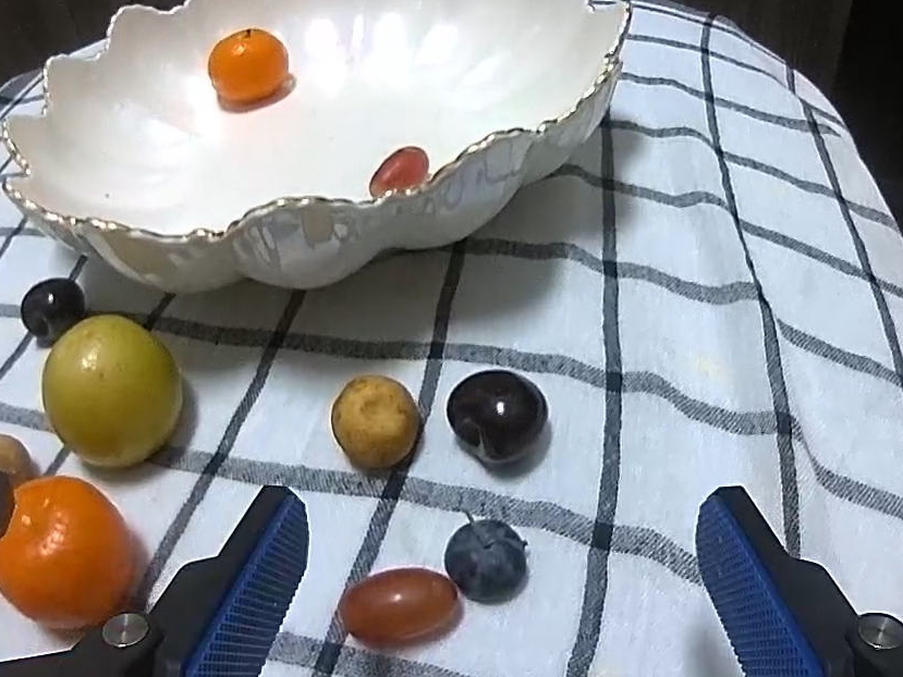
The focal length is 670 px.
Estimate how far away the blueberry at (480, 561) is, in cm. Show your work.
Physical size ≈ 2.1 cm
Endpoints: (444, 561), (525, 561)
Size in the image = 525 - 444 = 81 px
Depth = focal length × physical size / size in the image = 670 × 2.1 / 81 = 17.4 cm
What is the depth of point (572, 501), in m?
0.18
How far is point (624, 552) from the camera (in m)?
0.17
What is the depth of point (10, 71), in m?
0.85
